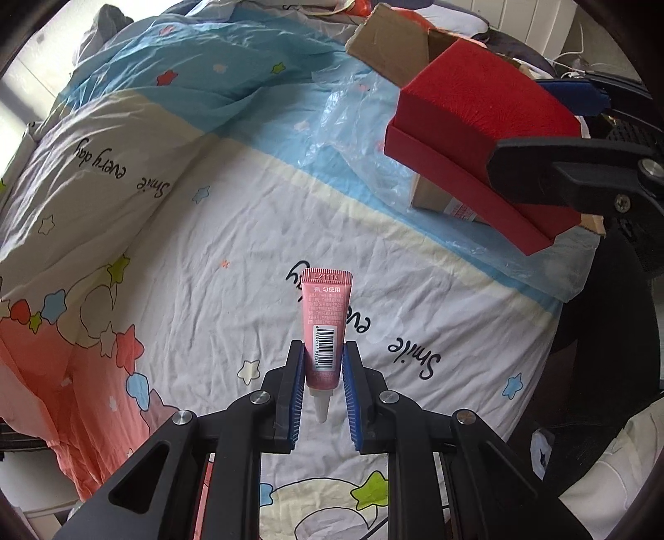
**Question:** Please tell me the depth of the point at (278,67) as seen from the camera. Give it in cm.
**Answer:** 36.8 centimeters.

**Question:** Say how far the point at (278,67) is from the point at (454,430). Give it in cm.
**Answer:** 58.1 centimeters.

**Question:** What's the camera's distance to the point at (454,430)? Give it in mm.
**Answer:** 61 millimeters.

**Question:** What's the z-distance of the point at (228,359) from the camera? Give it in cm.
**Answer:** 29.6 centimeters.

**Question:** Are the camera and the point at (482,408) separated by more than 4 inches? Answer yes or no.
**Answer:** Yes.

